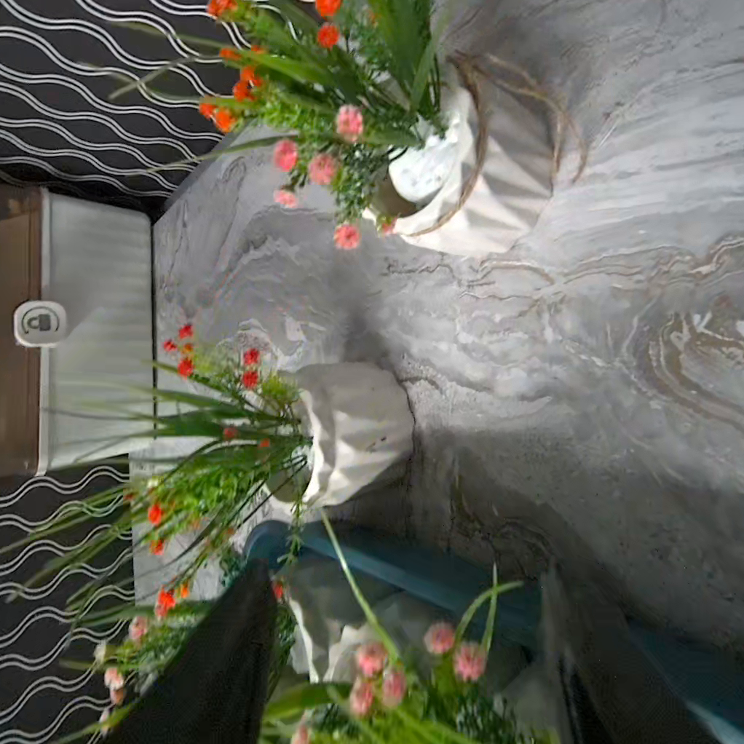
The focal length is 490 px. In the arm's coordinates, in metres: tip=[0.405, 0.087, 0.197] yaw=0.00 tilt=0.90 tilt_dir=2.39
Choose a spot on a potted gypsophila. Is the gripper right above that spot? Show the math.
Potted gypsophila: at (405, 126)
Going straight down, the gripper lands at: (677, 459)
Gap right in the picture: about -0.082 m
Gap up in the picture: about 0.142 m
Picture right, in the arm's axes = (cos(yaw), sin(yaw)) = (cos(0.00), sin(0.00)) = (1.000, 0.000)
Picture up, in the arm's axes = (-sin(yaw), cos(yaw)) = (0.000, 1.000)
Move = gap right * picture right + gap up * picture up = -0.082 * (1.000, 0.000) + 0.142 * (0.000, 1.000) = (-0.082, 0.142) m
New position = tip + move = (0.405, 0.087) + (-0.082, 0.142) = (0.323, 0.229) m
Distance to move = sqrt((-0.082)^2 + 0.142^2) = 0.164 m
Lined up (within 0.02 m)? 0.164 >= 0.02, so no
